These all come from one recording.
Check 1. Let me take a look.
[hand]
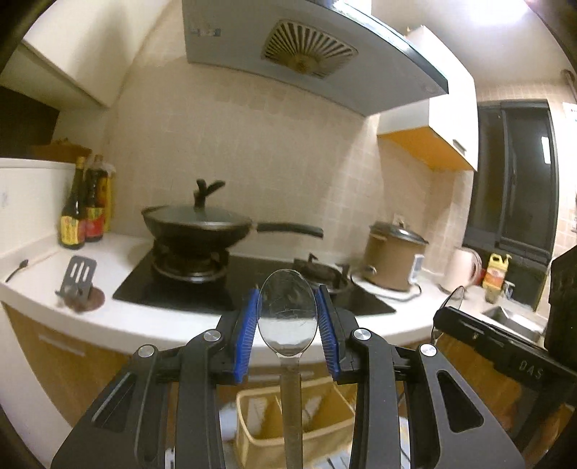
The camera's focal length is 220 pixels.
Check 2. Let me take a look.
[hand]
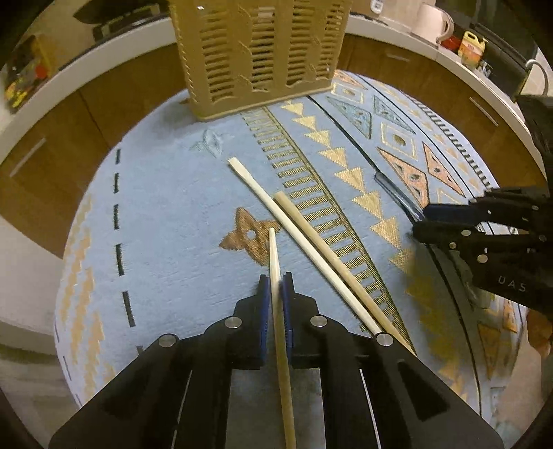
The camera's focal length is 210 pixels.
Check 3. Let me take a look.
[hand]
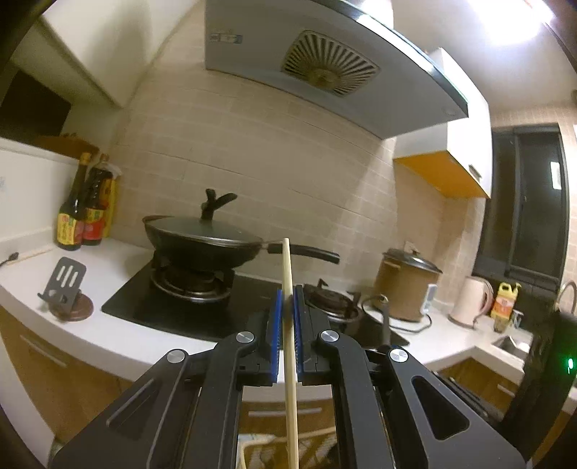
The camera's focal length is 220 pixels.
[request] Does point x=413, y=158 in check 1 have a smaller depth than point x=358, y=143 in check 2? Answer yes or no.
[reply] No.
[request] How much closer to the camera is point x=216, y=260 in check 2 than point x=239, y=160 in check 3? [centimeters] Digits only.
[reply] 64.8
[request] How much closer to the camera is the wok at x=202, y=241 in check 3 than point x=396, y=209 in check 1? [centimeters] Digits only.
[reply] 74.1
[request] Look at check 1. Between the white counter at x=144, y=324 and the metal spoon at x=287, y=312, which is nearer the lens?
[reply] metal spoon
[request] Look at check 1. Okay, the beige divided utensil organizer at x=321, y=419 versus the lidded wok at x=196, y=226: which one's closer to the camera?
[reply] beige divided utensil organizer
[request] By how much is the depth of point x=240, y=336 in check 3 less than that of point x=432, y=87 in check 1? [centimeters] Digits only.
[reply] 43.3
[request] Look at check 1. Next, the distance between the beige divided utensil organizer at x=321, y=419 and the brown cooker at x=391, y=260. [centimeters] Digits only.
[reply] 66.4
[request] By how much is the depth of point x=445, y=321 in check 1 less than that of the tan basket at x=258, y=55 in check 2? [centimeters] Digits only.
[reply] 2.5
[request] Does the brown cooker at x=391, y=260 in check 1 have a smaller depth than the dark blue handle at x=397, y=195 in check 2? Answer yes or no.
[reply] No.
